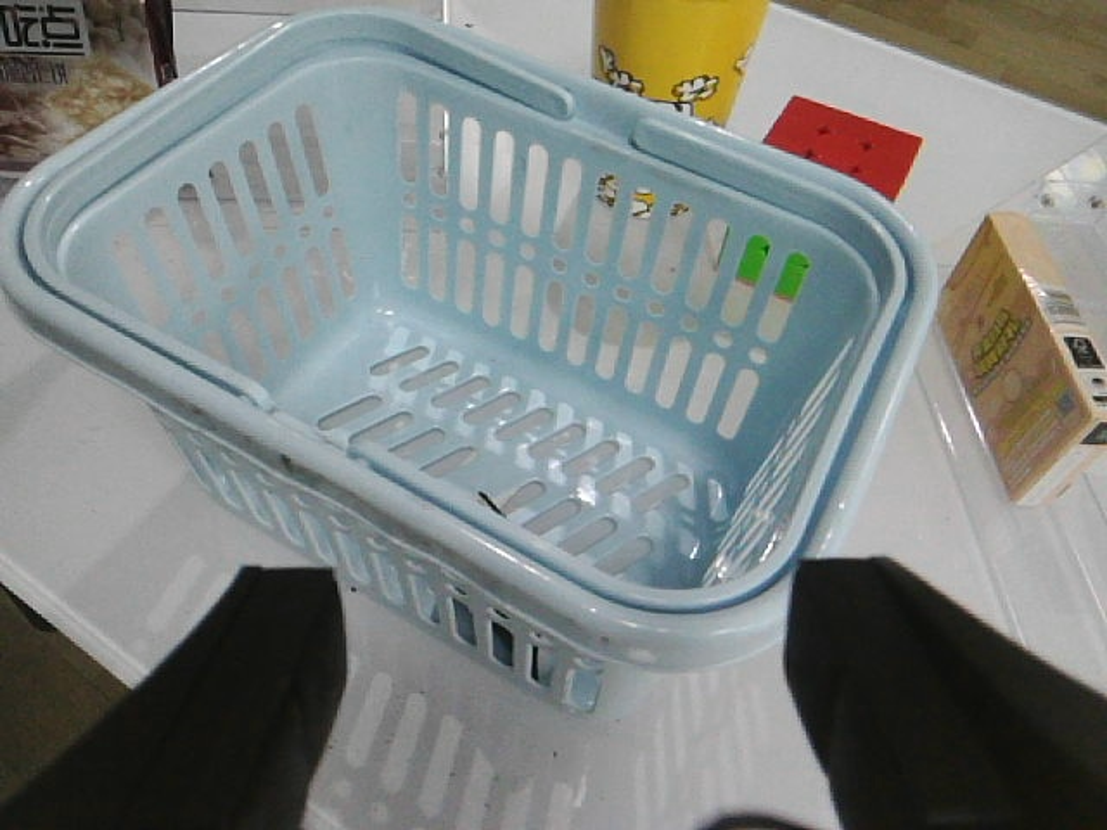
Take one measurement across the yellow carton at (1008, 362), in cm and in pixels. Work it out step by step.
True span ≈ 8.1 cm
Edges: (964, 383), (1086, 326)
Apparent span = √((1086 - 964)² + (383 - 326)²) = 135 px
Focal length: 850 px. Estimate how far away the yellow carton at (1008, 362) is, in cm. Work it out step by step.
Depth = focal length × true span / apparent span = 850 × 8.1 / 135 = 51.0 cm
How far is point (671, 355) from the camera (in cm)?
48.5
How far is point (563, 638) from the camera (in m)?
0.247
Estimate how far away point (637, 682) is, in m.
0.333
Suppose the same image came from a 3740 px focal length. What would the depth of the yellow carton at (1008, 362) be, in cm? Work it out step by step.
Depth = focal length × true span / apparent span = 3740 × 8.1 / 135 = 224.4 cm
